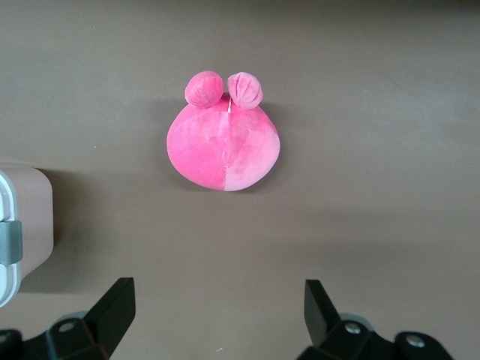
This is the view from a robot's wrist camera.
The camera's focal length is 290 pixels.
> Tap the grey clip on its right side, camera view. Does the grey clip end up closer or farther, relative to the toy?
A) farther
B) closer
A
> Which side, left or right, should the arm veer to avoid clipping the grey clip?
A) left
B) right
B
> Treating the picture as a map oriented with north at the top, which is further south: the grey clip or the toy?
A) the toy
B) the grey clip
B
